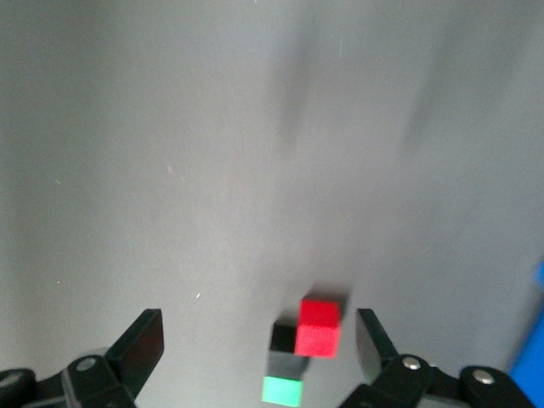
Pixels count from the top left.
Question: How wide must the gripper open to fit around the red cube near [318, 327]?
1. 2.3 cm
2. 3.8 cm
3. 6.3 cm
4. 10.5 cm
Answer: 2

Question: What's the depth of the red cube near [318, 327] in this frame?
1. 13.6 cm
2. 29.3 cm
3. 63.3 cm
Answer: 2

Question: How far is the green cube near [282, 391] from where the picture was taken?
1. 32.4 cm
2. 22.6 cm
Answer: 1

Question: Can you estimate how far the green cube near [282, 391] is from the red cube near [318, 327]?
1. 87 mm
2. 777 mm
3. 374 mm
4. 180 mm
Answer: 1

